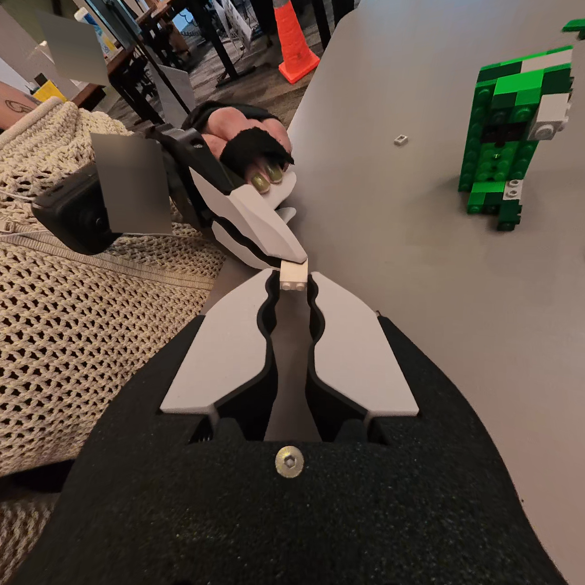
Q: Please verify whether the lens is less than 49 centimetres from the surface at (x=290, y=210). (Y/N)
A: Y
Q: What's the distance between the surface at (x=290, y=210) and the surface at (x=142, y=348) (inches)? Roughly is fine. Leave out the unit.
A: 7
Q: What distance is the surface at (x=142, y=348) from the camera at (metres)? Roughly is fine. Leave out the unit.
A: 0.22
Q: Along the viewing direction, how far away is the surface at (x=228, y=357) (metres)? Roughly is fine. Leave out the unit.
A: 0.08
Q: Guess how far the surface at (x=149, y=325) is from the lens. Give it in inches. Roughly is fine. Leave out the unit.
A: 9
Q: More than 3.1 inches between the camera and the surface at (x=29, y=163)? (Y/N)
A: Y
